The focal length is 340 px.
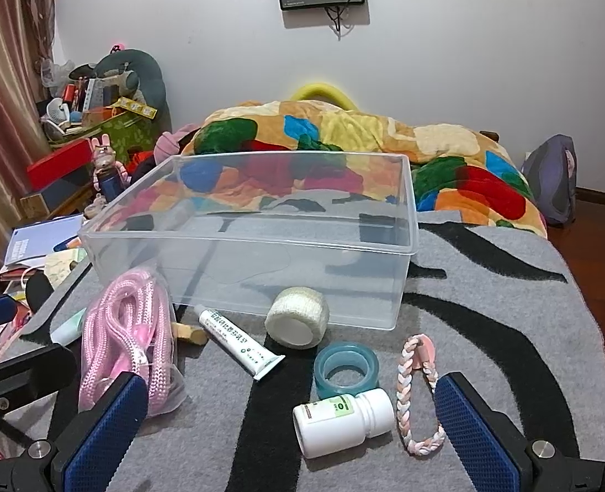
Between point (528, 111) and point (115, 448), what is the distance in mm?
2000

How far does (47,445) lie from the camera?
0.181ft

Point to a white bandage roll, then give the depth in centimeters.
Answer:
(297, 316), 20.4 centimeters

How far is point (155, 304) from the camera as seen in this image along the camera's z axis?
214mm

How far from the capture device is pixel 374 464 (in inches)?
5.90

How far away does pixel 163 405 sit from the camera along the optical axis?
17.4cm

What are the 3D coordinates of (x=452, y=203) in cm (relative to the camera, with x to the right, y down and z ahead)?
(28.4, -8.5, 60.2)

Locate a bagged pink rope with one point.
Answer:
[126, 345]

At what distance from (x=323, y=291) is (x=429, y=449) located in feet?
0.388

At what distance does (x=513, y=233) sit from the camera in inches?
12.56

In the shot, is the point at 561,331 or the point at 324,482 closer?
the point at 324,482

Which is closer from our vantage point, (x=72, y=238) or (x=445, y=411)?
(x=445, y=411)

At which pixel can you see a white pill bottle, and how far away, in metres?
(344, 422), 0.149 metres

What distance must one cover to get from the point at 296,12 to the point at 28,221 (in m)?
1.521

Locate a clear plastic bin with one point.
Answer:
(253, 268)

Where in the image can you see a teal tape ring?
(345, 369)

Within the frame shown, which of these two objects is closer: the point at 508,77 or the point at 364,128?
the point at 364,128

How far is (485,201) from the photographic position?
1.983 ft

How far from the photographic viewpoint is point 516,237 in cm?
31.4

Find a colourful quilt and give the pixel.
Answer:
(351, 147)

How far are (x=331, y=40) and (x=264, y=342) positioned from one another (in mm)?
1655

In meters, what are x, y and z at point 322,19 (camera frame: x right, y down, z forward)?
(0.106, -1.115, 1.404)

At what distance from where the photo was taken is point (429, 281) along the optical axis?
267 mm
